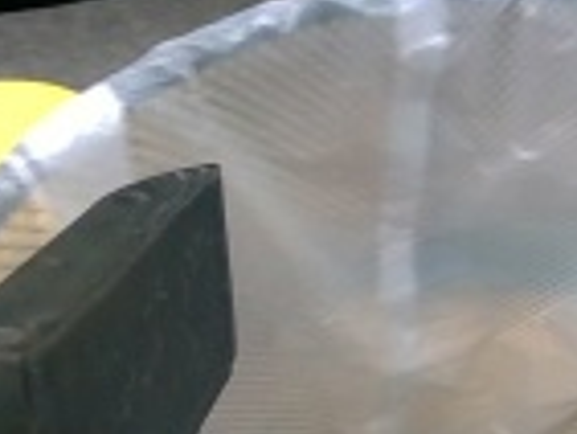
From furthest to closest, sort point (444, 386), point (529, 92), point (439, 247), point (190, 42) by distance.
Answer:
1. point (444, 386)
2. point (439, 247)
3. point (529, 92)
4. point (190, 42)

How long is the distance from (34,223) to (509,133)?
4.48 inches

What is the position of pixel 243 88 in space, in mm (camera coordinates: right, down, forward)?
(-8, -26, 188)

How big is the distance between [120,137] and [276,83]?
3.5 centimetres

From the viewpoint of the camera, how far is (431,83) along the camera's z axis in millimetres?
206

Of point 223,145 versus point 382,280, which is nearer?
point 223,145

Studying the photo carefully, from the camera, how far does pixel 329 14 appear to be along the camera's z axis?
7.35 inches

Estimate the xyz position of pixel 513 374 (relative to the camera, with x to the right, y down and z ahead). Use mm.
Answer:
(76, 54, 296)

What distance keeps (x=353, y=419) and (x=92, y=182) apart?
0.541 ft

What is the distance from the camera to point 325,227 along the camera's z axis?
229mm

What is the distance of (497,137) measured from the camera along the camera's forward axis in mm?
222

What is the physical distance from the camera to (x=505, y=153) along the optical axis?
0.743ft

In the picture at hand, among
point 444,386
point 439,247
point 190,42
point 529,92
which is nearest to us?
point 190,42

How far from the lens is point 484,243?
0.830ft

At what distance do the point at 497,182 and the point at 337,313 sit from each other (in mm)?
59

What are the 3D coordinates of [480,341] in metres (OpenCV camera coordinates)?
(0.062, 0.041, 0.287)

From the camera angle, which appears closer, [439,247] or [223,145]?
[223,145]

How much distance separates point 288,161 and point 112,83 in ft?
0.153

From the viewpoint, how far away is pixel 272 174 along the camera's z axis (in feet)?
0.676

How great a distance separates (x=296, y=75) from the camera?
0.631 ft

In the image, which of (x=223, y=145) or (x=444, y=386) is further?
(x=444, y=386)

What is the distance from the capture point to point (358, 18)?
189mm

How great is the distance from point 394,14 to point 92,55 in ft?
3.284
